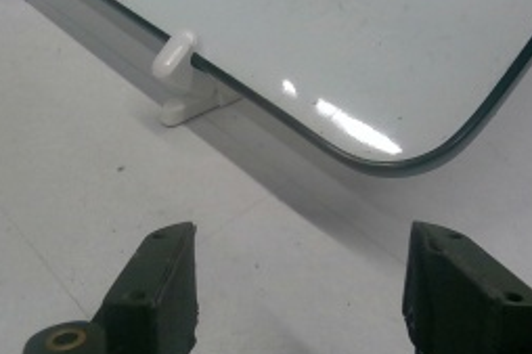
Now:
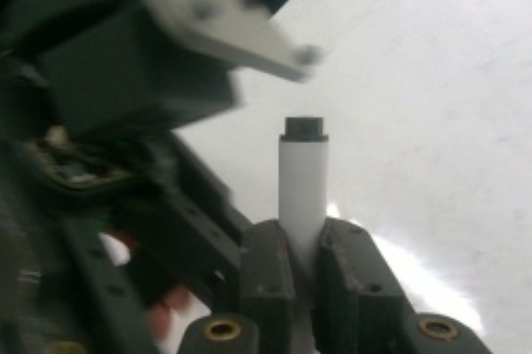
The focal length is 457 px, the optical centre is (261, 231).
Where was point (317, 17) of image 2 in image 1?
out of view
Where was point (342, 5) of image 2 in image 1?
out of view
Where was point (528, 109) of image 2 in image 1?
out of view
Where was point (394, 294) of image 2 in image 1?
on the gripper
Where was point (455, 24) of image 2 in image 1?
out of view
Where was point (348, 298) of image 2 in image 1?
on the gripper
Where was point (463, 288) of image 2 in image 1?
out of view
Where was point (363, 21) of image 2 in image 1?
out of view
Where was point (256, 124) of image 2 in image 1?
out of view
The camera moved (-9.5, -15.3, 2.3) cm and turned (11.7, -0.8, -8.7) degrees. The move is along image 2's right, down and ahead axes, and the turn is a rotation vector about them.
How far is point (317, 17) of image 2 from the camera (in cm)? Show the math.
Match in image 1: out of view, so can't triangulate
Depth by eye ≈ 31.4 cm
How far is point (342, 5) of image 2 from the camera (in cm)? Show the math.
Match in image 1: out of view, so can't triangulate
Depth by eye ≈ 30.9 cm
